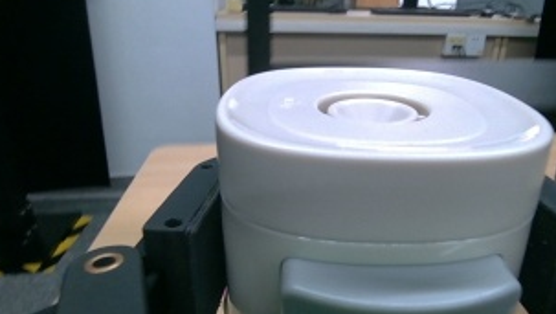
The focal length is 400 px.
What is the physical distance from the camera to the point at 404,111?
80 mm

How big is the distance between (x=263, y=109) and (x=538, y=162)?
49mm

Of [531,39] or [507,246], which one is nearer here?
[507,246]

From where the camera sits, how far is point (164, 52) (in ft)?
5.345

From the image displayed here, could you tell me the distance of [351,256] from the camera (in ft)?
0.209

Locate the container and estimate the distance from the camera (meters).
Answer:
[382,212], 0.060 meters

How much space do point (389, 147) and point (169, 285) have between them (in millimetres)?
47

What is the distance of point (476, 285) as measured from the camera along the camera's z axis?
0.195ft

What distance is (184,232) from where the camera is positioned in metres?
0.072

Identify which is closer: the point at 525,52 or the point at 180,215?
the point at 180,215

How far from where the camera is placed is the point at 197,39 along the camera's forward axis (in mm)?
1618

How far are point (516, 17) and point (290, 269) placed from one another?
2054 mm

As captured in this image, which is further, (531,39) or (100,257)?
(531,39)

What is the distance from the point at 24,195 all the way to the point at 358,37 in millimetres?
1376

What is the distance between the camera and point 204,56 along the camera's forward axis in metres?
1.642

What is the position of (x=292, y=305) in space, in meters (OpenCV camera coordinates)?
(0.002, 0.023, 0.061)

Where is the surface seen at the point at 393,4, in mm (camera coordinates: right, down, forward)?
(588, -773, 1968)

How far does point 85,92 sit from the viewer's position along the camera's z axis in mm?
1476
